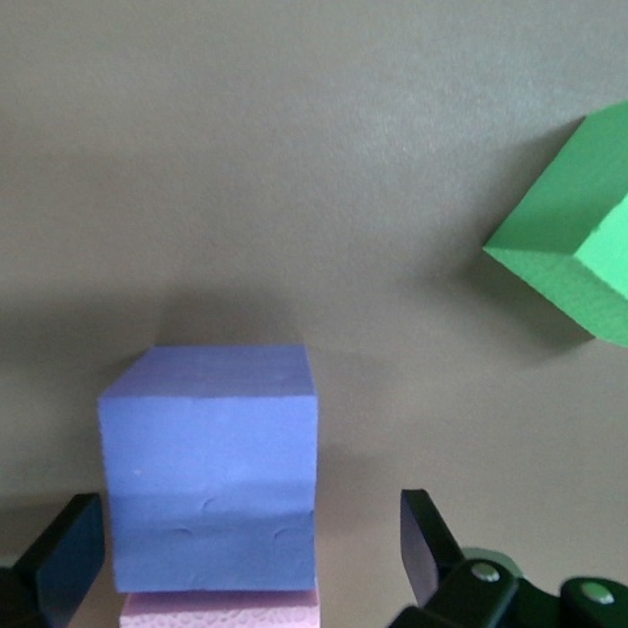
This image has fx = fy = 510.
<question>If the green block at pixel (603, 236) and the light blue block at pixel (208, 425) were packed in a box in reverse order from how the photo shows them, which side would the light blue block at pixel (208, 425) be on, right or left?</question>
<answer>right</answer>
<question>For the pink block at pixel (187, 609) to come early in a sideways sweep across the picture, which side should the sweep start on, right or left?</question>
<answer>left</answer>
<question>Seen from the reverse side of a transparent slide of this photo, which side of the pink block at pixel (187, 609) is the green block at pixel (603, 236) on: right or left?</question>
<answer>left</answer>
